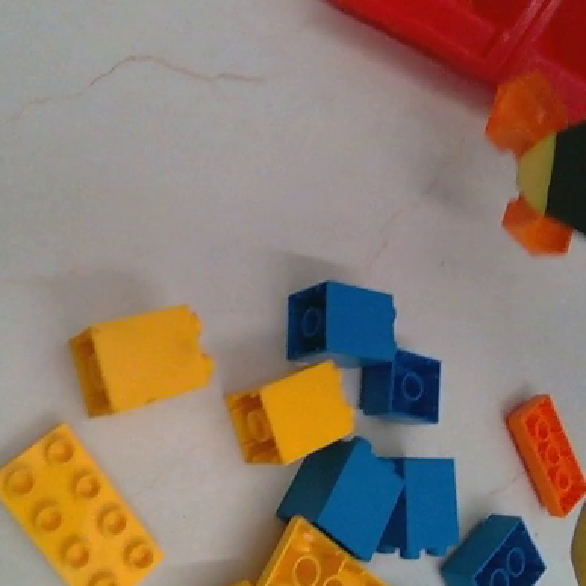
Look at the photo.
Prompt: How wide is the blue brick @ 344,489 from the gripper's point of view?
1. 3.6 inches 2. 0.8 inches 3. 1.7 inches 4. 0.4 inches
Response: 3

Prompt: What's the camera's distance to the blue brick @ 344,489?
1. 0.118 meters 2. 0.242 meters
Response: 2

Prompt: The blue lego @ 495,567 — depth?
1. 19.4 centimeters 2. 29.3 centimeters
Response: 2

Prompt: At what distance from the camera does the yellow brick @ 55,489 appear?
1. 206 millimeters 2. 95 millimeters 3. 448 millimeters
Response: 1

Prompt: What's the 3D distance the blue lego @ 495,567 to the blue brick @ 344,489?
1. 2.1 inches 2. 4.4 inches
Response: 2

